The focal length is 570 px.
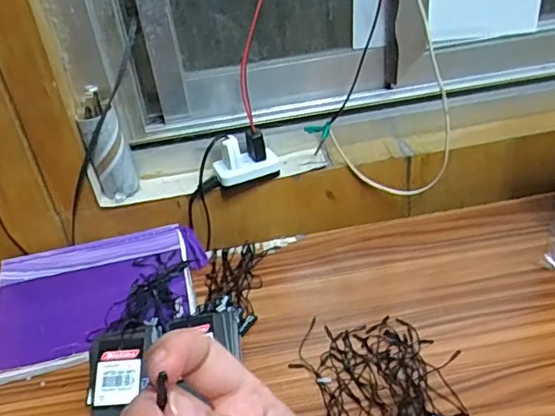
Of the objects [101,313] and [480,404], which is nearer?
[480,404]

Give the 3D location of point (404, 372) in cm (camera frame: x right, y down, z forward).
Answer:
(11.1, 14.4, 50.4)

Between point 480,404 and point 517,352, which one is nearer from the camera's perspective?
point 480,404

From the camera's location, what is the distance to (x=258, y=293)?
1.985 ft

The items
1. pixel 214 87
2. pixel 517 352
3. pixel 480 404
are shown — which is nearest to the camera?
pixel 480 404

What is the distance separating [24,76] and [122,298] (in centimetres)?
24.0

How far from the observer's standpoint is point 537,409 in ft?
1.52

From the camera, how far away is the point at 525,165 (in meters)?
0.70

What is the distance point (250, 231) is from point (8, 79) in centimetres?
30.8

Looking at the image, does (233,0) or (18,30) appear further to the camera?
(233,0)

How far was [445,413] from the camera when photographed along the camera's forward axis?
1.519ft

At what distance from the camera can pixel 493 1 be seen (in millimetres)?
670

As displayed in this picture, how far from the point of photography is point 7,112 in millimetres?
568

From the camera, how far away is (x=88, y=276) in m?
0.62

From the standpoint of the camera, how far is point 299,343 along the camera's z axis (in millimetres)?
546

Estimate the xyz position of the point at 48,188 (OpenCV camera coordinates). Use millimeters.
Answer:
(-250, -22, 621)

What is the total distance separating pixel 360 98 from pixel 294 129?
0.295 ft

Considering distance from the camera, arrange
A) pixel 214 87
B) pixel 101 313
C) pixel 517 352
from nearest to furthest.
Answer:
pixel 517 352 → pixel 101 313 → pixel 214 87

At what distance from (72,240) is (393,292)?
36.6 cm

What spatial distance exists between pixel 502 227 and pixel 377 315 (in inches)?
7.83

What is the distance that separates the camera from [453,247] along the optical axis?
0.64 metres

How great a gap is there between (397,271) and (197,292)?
21.5cm

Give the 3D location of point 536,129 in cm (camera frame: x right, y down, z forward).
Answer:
(30.2, -9.1, 67.3)
